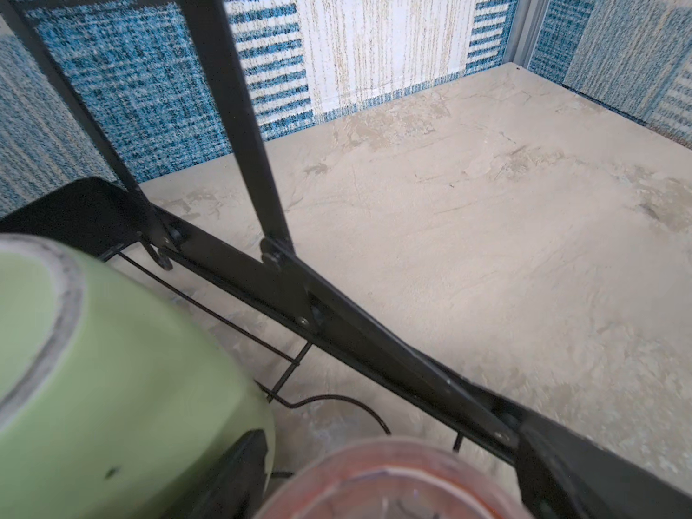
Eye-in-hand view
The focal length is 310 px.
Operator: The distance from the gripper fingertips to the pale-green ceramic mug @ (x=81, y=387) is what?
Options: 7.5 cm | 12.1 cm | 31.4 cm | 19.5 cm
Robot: 7.5 cm
